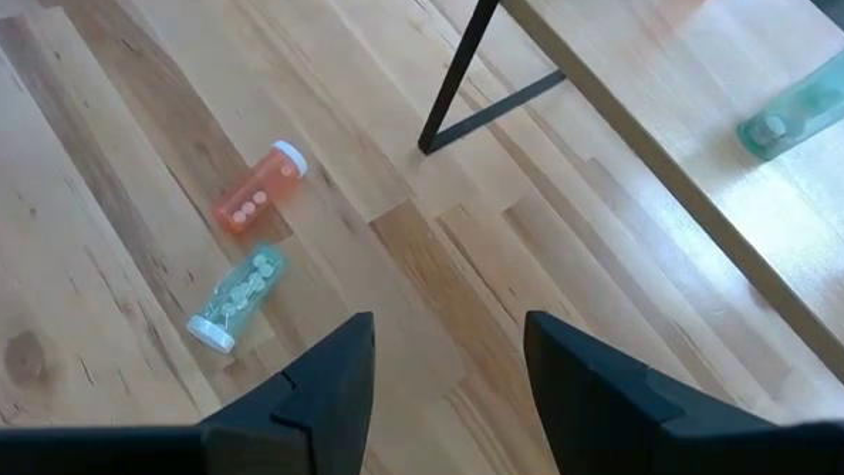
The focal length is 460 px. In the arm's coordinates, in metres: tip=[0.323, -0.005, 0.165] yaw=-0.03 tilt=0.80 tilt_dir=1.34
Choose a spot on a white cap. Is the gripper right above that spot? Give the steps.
White cap: at (203, 329)
Spot straight below the gripper: (370, 404)
Gap right in the image: about -0.092 m
Gap up in the image: about 0.032 m
Image right, in the arm's axes = (cos(yaw), sin(yaw)) = (cos(-0.03), sin(-0.03)) = (1.000, -0.030)
Image up, in the arm's axes = (-sin(yaw), cos(yaw)) = (0.030, 1.000)
Move = gap right * image right + gap up * image up = -0.092 * (1.000, -0.030) + 0.032 * (0.030, 1.000) = (-0.091, 0.035) m
Goal = tip + move = (0.323, -0.005) + (-0.091, 0.035) = (0.232, 0.030) m
Length of the move = sqrt((-0.091)^2 + 0.035^2) = 0.097 m
Lined up (within 0.02 m)? 0.097 >= 0.02, so no
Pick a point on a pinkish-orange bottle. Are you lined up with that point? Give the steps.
Pinkish-orange bottle: at (280, 169)
Spot straight below the gripper: (370, 404)
Gap right in the image: about -0.067 m
Gap up in the image: about 0.145 m
Image right, in the arm's axes = (cos(yaw), sin(yaw)) = (cos(-0.03), sin(-0.03)) = (1.000, -0.030)
Image up, in the arm's axes = (-sin(yaw), cos(yaw)) = (0.030, 1.000)
Move = gap right * image right + gap up * image up = -0.067 * (1.000, -0.030) + 0.145 * (0.030, 1.000) = (-0.063, 0.147) m
Goal = tip + move = (0.323, -0.005) + (-0.063, 0.147) = (0.260, 0.142) m
Length of the move = sqrt((-0.063)^2 + 0.147^2) = 0.160 m
Lined up (within 0.02 m)? 0.160 >= 0.02, so no
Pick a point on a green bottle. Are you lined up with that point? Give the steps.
Green bottle: at (820, 100)
Spot straight below the gripper: (370, 404)
Gap right in the image: about 0.189 m
Gap up in the image: about 0.128 m
Image right, in the arm's axes = (cos(yaw), sin(yaw)) = (cos(-0.03), sin(-0.03)) = (1.000, -0.030)
Image up, in the arm's axes = (-sin(yaw), cos(yaw)) = (0.030, 1.000)
Move = gap right * image right + gap up * image up = 0.189 * (1.000, -0.030) + 0.128 * (0.030, 1.000) = (0.193, 0.122) m
Goal = tip + move = (0.323, -0.005) + (0.193, 0.122) = (0.516, 0.117) m
Length of the move = sqrt(0.193^2 + 0.122^2) = 0.228 m
Lined up (within 0.02 m)? 0.228 >= 0.02, so no
